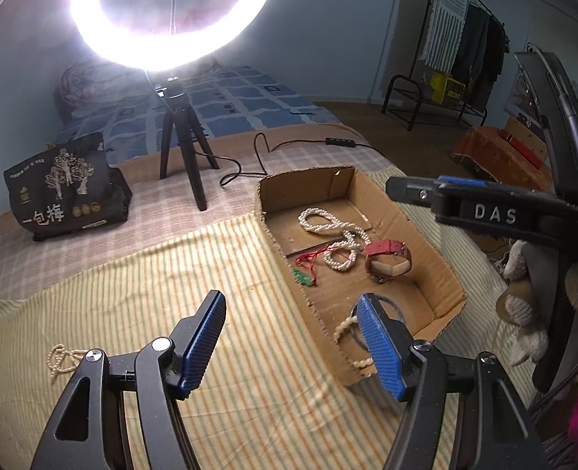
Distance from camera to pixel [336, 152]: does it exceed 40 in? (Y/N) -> N.
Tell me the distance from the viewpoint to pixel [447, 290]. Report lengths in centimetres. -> Around 24.5 cm.
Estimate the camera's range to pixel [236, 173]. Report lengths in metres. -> The depth is 0.415 m.
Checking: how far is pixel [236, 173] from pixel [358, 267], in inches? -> It comes to 10.2 in.
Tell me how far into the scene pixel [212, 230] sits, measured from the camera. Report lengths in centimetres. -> I'd estimate 31.8 cm.
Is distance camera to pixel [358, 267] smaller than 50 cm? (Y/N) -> Y.
